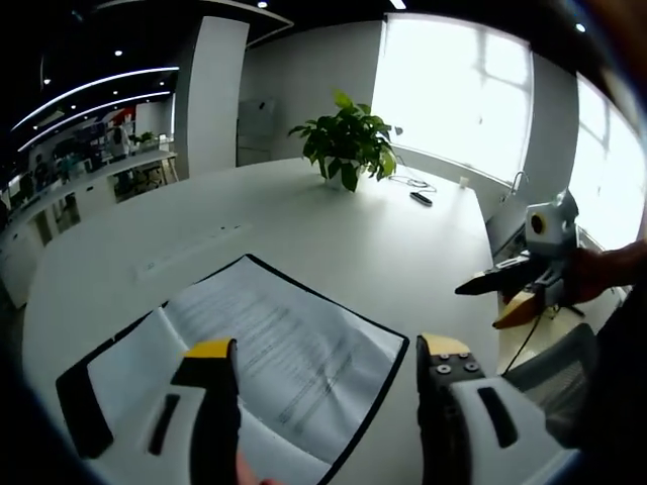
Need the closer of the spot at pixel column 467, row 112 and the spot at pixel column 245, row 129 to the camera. the spot at pixel column 467, row 112
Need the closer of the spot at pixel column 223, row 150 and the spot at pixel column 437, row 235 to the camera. the spot at pixel column 437, row 235
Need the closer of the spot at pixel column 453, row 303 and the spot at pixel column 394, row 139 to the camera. the spot at pixel column 453, row 303
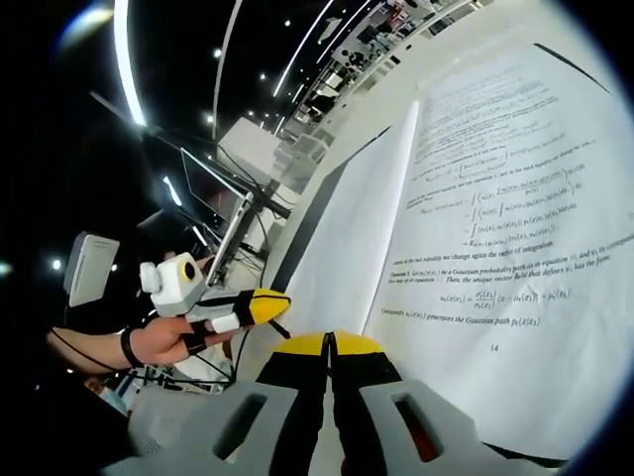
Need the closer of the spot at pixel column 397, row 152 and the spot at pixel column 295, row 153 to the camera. the spot at pixel column 397, row 152
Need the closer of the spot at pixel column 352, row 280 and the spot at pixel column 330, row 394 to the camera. the spot at pixel column 330, row 394
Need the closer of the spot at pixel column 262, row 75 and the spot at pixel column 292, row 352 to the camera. the spot at pixel column 292, row 352
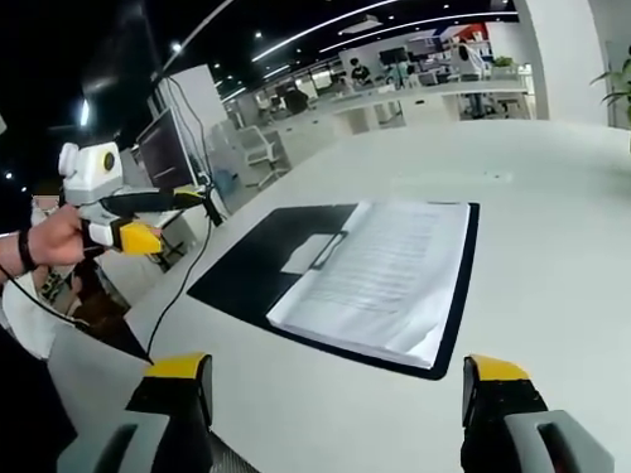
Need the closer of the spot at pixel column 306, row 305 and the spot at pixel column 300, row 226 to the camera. the spot at pixel column 306, row 305
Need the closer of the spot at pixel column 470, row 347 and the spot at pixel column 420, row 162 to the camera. the spot at pixel column 470, row 347
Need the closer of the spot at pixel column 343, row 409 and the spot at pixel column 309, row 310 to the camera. the spot at pixel column 343, row 409
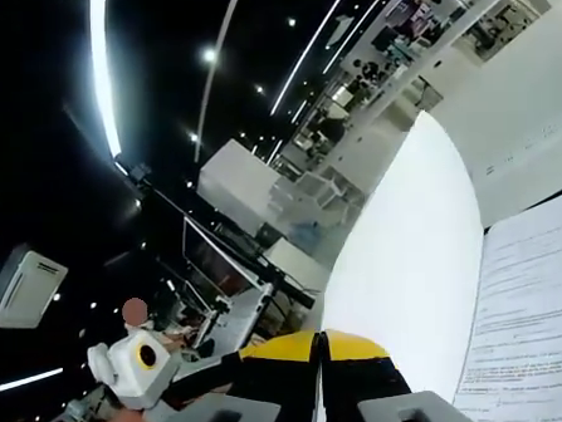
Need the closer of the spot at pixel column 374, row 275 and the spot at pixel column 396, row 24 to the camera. the spot at pixel column 374, row 275
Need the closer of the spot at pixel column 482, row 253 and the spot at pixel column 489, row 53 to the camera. the spot at pixel column 482, row 253
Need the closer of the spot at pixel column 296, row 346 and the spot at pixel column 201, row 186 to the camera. the spot at pixel column 296, row 346
